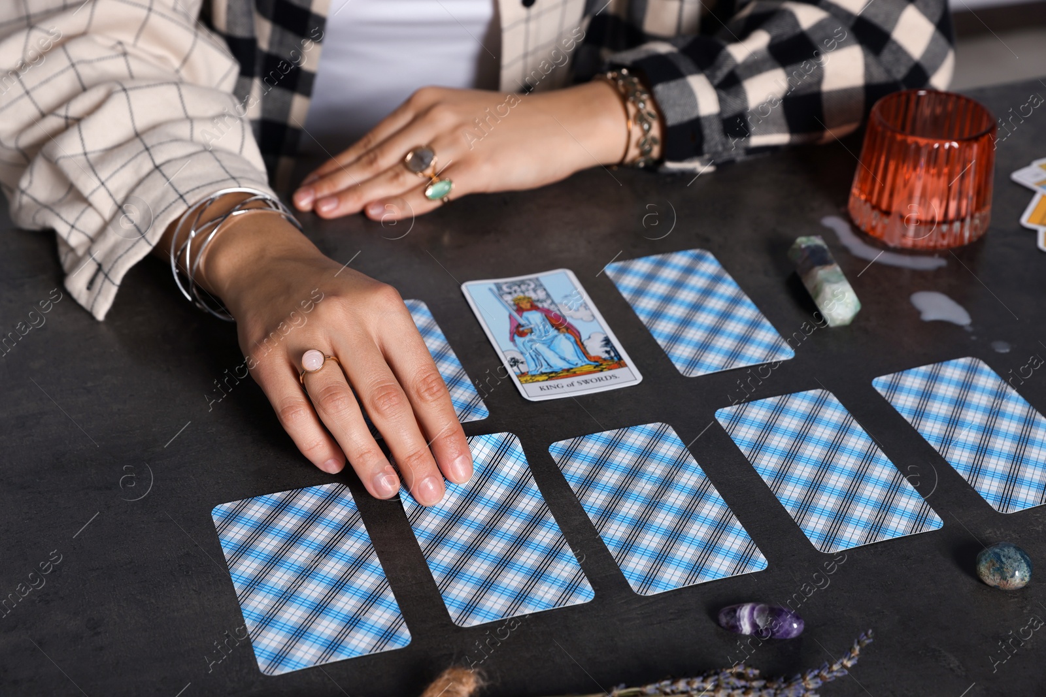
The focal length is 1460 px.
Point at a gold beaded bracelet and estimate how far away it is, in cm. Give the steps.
Pixel: (641, 116)
Edges: (622, 68), (648, 166)
Span in the image = √((648 - 622)² + (166 - 68)²) = 101 px
True span ≈ 6.2 cm
Distance from the camera = focal length × true span / span in the image = 1460 × 6.2 / 101 = 89.6 cm
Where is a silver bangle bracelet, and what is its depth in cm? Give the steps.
Pixel: (208, 237)
Edges: (178, 289), (253, 189)
Span in the image = √((253 - 178)² + (289 - 189)²) = 125 px
True span ≈ 6.6 cm
Distance from the camera = focal length × true span / span in the image = 1460 × 6.6 / 125 = 77.1 cm
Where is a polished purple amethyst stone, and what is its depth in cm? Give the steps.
Pixel: (761, 621)
Edges: (720, 616), (803, 625)
Span in the image = √((803 - 720)² + (625 - 616)²) = 83 px
True span ≈ 3.5 cm
Distance from the camera = focal length × true span / span in the image = 1460 × 3.5 / 83 = 61.6 cm
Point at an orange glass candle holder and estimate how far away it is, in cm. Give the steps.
Pixel: (925, 172)
Edges: (906, 247), (946, 92)
Span in the image = √((946 - 906)² + (247 - 92)²) = 160 px
True span ≈ 8.9 cm
Distance from the camera = focal length × true span / span in the image = 1460 × 8.9 / 160 = 81.2 cm
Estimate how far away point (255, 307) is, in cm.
72.9
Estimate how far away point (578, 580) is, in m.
0.642
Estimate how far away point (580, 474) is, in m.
0.684
